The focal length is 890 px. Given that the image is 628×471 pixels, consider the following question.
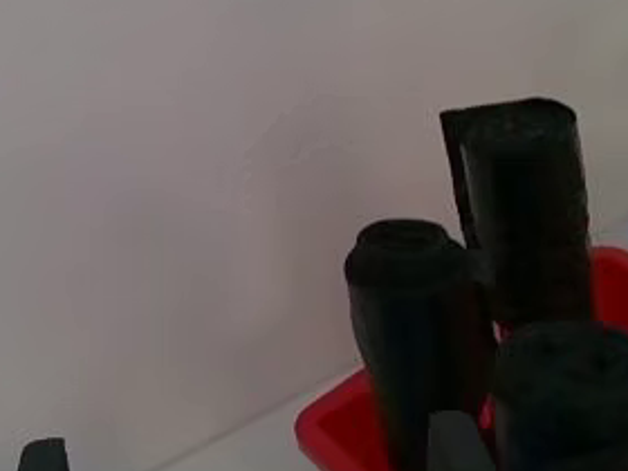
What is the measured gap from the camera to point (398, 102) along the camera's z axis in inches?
17.69

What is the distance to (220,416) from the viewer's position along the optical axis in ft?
1.50

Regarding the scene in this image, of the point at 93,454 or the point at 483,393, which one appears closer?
the point at 483,393

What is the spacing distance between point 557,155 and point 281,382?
0.21 metres

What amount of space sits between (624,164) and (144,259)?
0.31m

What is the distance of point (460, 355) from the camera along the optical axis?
29.5cm

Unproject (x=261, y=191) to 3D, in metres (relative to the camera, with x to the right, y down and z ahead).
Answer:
(-0.026, -0.021, 0.424)

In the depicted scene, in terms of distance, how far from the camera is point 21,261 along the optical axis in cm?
37.2

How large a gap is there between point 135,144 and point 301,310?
0.432 feet

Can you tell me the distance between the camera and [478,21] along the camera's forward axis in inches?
18.05

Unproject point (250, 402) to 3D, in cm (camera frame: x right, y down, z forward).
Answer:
(-3.4, 8.6, 46.3)

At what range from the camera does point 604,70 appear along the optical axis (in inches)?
20.34

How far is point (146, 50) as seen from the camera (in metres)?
0.37

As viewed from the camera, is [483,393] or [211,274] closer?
[483,393]

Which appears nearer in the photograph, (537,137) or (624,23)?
(537,137)

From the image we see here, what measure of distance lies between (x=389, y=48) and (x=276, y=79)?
0.06 metres

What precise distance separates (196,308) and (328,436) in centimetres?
10.1

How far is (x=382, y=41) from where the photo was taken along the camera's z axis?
432 mm

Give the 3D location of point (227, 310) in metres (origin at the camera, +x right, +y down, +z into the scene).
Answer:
(-0.043, 0.036, 0.437)

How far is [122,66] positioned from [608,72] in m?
0.29

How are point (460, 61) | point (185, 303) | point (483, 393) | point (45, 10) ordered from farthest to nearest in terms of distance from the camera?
point (460, 61) > point (185, 303) > point (45, 10) > point (483, 393)

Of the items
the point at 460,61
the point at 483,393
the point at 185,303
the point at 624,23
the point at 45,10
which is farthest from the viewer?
the point at 624,23

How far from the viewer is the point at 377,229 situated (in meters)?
0.29
